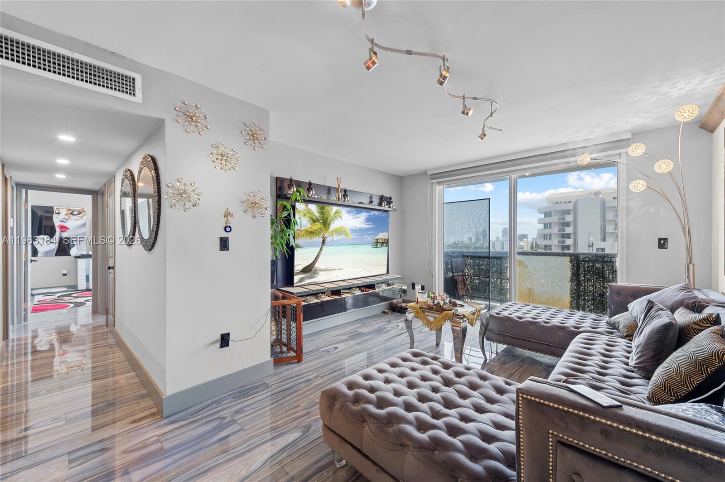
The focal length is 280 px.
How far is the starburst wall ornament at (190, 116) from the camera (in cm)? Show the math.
Endpoints: (176, 118), (209, 118)
Actual size ~ 24.7 cm
Size in pixels = 209 - 176 = 33 px
Distance = focal length * actual size / size in pixels = 280 * 24.7 / 33 = 209.6 cm
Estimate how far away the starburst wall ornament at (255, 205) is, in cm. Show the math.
Endpoints: (256, 191), (256, 219)
Actual size ~ 24.4 cm
Size in pixels = 219 - 191 = 28 px
Distance = focal length * actual size / size in pixels = 280 * 24.4 / 28 = 244.0 cm
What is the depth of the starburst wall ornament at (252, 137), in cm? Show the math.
Endpoints: (255, 121), (255, 150)
Actual size ~ 24.9 cm
Size in pixels = 150 - 121 = 29 px
Distance = focal length * actual size / size in pixels = 280 * 24.9 / 29 = 240.4 cm
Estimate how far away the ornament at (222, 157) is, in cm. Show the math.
Endpoints: (208, 157), (239, 157)
Actual size ~ 25.2 cm
Size in pixels = 239 - 208 = 31 px
Distance = focal length * actual size / size in pixels = 280 * 25.2 / 31 = 227.6 cm
